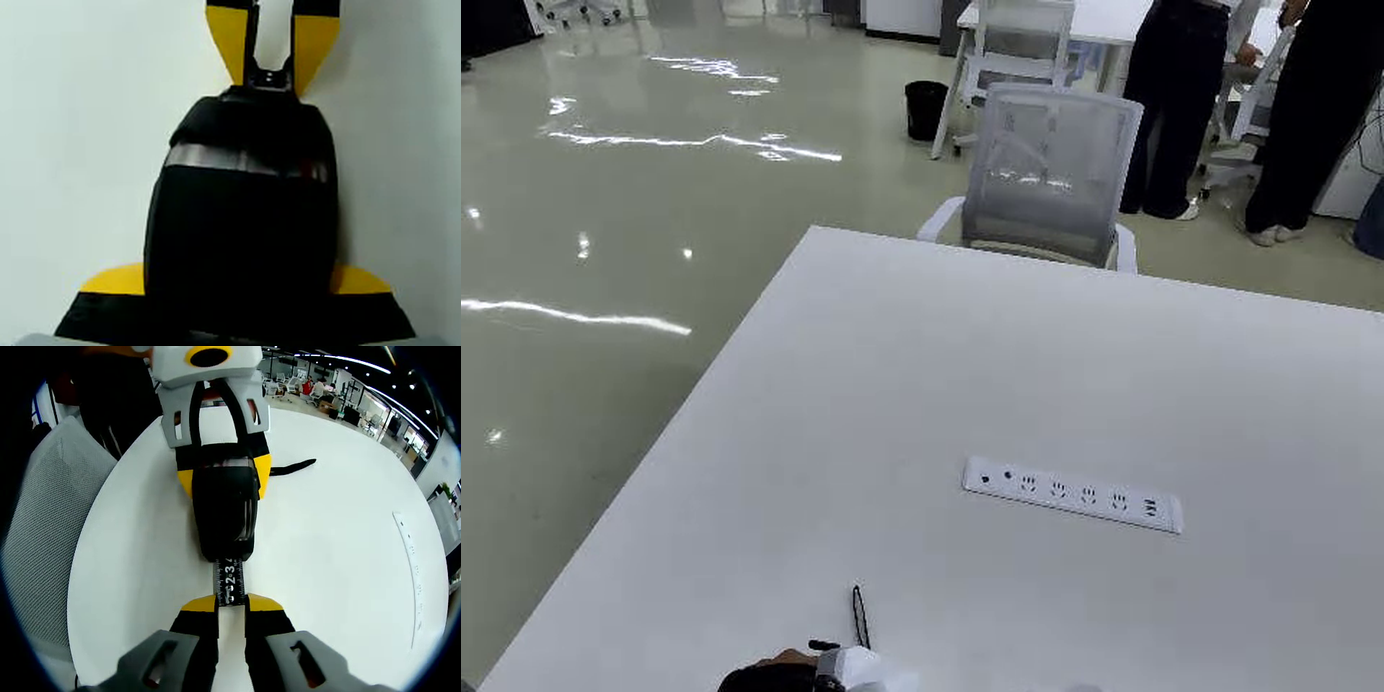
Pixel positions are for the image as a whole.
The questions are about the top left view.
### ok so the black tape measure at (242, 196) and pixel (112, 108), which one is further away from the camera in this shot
pixel (112, 108)

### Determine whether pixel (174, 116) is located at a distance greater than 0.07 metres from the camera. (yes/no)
yes

